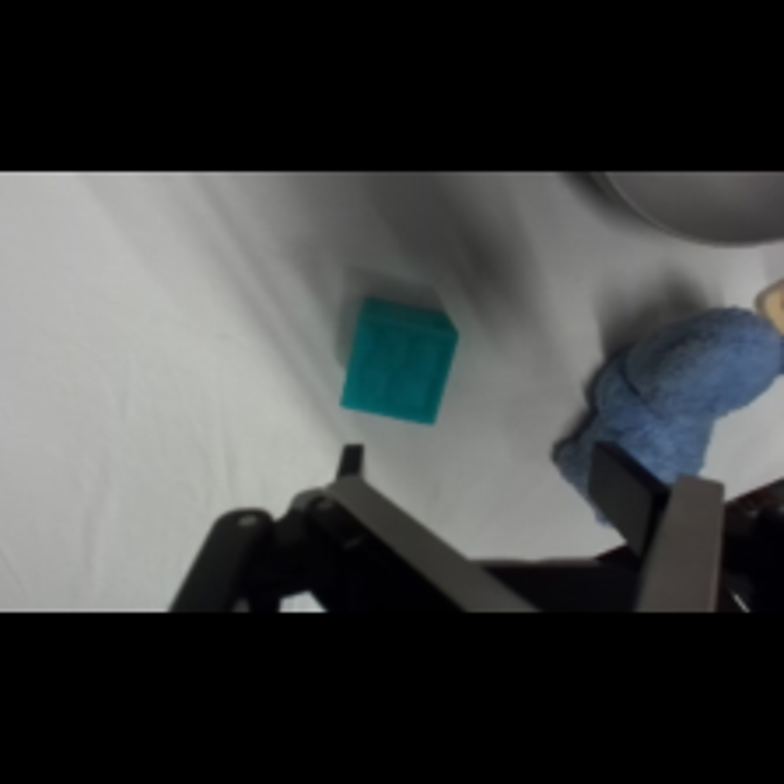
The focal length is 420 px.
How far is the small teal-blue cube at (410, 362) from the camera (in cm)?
23.7
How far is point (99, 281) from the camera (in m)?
0.262
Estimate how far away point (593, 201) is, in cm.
24.4
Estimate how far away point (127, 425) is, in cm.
29.7
